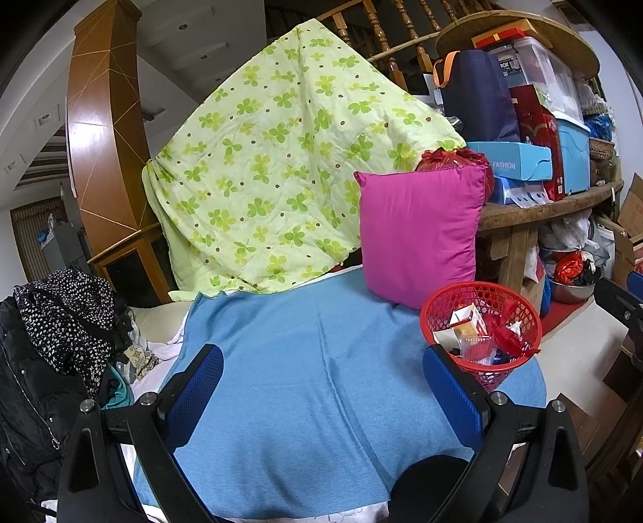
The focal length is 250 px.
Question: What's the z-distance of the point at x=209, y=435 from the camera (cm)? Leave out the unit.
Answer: 41.6

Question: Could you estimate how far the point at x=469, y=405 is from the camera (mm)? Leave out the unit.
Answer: 69

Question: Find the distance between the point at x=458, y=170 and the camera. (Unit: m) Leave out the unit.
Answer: 0.431

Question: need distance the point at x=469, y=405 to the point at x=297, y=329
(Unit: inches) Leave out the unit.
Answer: 26.4

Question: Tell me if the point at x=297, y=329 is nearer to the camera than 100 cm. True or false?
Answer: true

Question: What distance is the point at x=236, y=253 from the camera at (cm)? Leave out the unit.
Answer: 107.5

